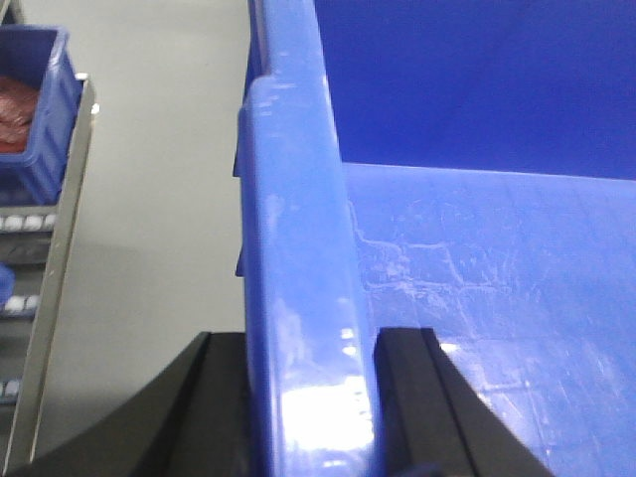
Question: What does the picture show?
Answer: Dark gripper fingers are close to a large, smooth blue object, with a grey surface and a blue container holding something reddish to the left.

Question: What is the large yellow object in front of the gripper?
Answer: The large object in front of the gripper is blue, not yellow.

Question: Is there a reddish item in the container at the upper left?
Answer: Yes, there is.

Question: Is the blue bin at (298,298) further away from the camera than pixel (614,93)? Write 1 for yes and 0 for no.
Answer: 0

